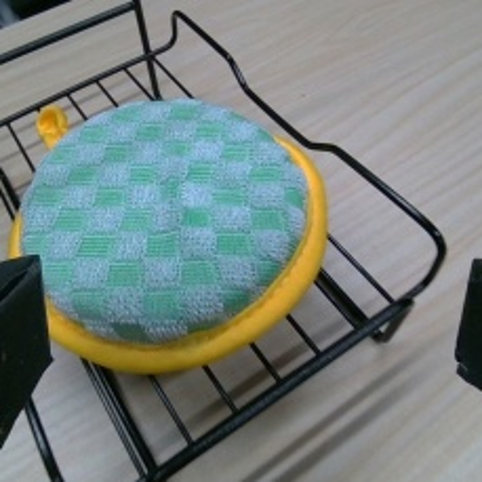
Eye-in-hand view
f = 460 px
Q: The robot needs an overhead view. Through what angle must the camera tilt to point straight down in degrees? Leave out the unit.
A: 33
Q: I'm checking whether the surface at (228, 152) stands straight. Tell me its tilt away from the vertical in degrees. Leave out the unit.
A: 87
